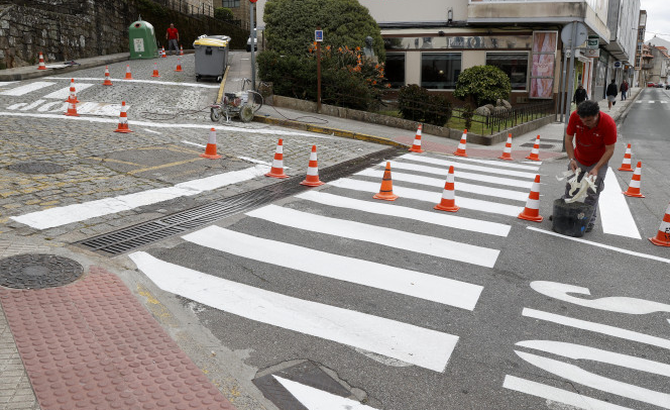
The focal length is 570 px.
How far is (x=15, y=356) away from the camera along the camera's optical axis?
3.89m

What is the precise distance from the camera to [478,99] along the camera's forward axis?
24513mm

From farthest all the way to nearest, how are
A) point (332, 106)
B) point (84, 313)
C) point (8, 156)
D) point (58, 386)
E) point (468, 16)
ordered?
1. point (468, 16)
2. point (332, 106)
3. point (8, 156)
4. point (84, 313)
5. point (58, 386)

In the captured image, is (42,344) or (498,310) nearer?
(42,344)

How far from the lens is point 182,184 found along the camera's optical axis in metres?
9.22

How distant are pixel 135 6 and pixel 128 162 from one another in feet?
94.0

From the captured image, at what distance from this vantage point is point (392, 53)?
28153mm

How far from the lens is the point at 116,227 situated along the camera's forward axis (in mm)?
7047

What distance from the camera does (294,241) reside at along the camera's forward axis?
6.94m

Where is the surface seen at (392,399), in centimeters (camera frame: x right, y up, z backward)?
(38, -129, -377)

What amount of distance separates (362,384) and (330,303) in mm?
1357

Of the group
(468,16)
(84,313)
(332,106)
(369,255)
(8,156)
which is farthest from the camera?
(468,16)

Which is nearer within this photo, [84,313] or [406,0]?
[84,313]

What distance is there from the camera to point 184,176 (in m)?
9.71

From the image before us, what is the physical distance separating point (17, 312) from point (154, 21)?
35.9 meters

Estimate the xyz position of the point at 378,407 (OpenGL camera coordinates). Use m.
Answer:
(0.28, -1.31, -3.68)

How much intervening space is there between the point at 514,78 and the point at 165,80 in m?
15.5

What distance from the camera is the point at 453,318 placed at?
5020 mm

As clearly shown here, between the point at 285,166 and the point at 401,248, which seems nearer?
the point at 401,248

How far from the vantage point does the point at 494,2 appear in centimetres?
2507

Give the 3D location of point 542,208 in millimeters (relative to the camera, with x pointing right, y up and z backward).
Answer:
(3312, -57, -9095)

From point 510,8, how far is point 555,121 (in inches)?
213

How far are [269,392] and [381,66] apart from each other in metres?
19.4
